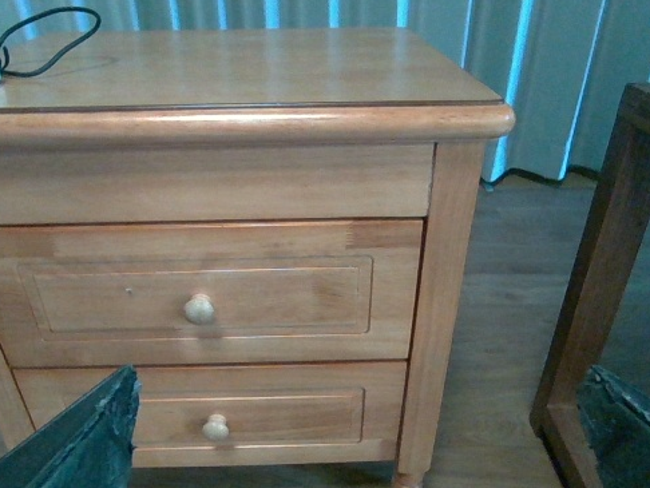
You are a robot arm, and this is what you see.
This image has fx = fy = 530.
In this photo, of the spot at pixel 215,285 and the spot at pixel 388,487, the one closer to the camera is the spot at pixel 215,285.
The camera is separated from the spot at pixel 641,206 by 0.58 meters.
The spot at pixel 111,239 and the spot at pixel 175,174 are 0.08 meters apart.
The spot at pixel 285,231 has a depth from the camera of 0.42 meters.
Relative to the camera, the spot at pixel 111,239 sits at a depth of 0.41 meters.
